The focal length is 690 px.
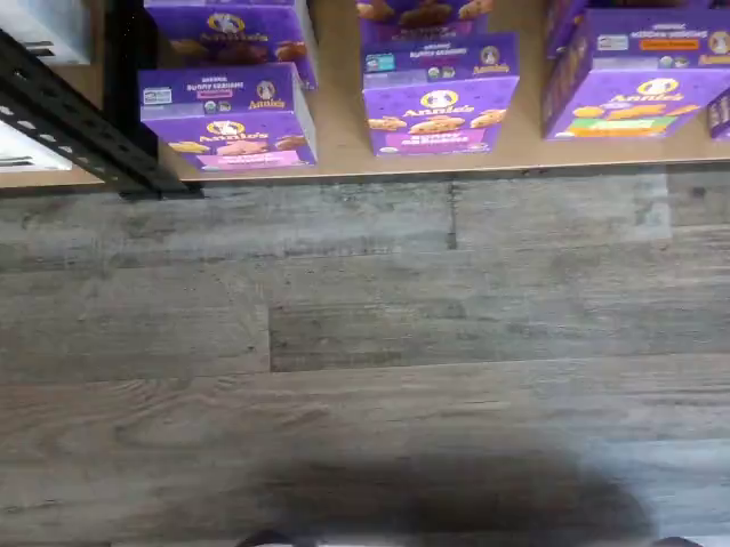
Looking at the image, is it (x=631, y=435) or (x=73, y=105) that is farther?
(x=631, y=435)

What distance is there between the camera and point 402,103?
0.648 metres

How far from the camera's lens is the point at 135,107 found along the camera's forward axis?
0.786m

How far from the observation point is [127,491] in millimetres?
844

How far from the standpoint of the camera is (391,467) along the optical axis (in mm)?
826

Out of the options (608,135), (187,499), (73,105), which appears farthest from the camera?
(187,499)

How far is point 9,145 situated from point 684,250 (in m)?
0.779

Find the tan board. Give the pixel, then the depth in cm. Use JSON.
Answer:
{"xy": [330, 113], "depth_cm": 82.4}

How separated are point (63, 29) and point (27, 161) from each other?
0.501ft

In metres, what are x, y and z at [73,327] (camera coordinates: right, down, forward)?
(-0.368, 0.068, 0.879)

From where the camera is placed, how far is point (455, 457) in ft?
2.698

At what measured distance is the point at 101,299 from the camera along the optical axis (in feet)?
2.896

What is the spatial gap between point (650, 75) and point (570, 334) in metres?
0.333

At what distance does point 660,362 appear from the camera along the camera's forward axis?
82.5 cm

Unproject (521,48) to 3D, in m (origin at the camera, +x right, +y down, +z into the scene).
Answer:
(0.185, -0.266, 0.822)

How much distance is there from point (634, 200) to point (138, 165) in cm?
58.9

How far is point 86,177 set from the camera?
826mm
